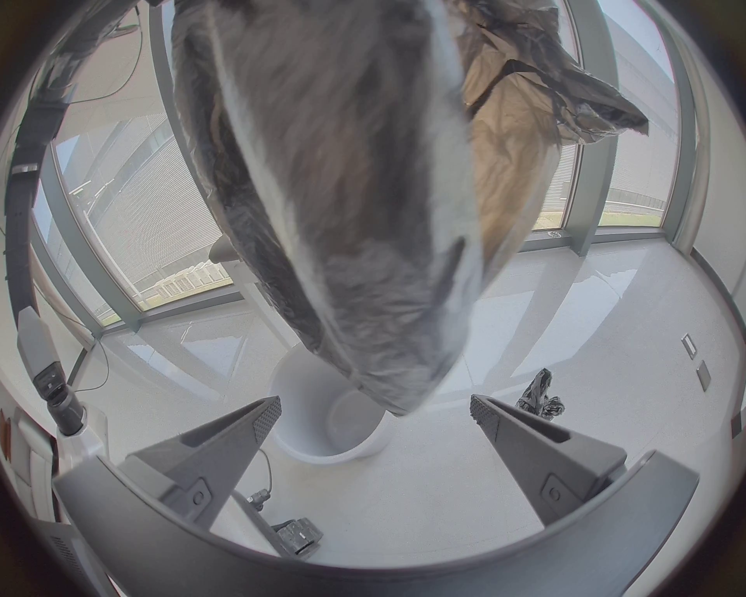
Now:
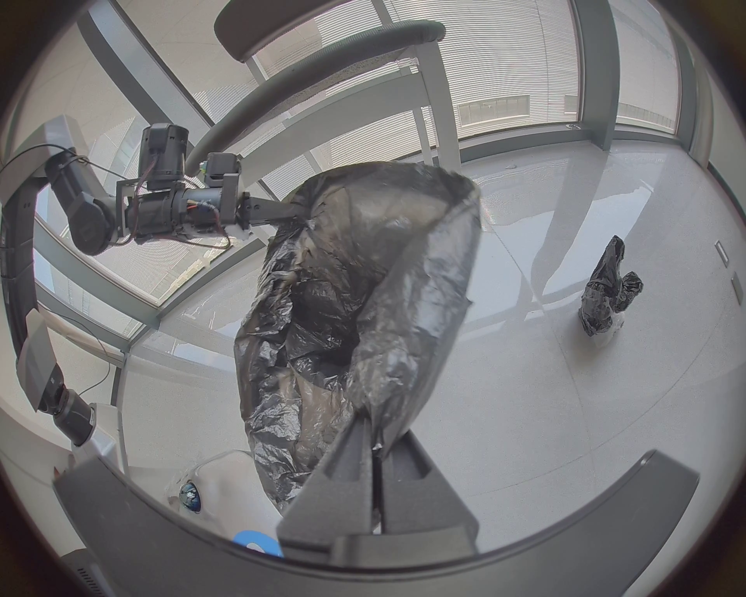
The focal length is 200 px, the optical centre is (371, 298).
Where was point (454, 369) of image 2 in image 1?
[397, 450]
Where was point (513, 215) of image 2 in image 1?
[475, 323]
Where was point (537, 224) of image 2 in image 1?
[494, 334]
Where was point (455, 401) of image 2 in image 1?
[392, 476]
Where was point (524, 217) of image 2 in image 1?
[485, 326]
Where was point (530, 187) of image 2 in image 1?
[498, 297]
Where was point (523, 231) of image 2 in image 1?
[481, 339]
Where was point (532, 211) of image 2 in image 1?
[493, 321]
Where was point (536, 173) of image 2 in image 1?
[507, 283]
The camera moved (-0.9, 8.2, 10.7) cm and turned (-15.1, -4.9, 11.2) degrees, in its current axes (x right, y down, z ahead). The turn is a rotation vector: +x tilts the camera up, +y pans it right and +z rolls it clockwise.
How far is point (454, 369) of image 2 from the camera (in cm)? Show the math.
Match in image 1: (397, 450)
Lens distortion: too large to triangulate
Depth by eye ≈ 36.2 cm
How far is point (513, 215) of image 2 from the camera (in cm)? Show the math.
Match in image 1: (475, 323)
Lens distortion: too large to triangulate
Depth by eye ≈ 45.5 cm
